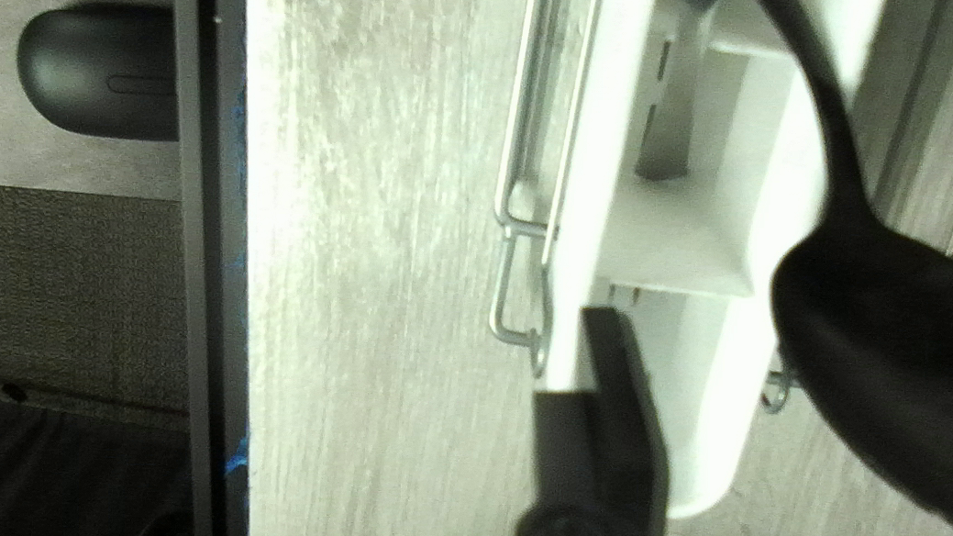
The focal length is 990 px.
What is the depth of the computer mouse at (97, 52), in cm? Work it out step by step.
Actual span ≈ 6.4 cm
Endpoints: (97, 2), (97, 136)
Apparent span = 136 - 2 = 134 px
Depth = focal length × actual span / apparent span = 990 × 6.4 / 134 = 47.3 cm
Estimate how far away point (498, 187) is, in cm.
29.2
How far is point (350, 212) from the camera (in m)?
0.304
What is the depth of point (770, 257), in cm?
20.8
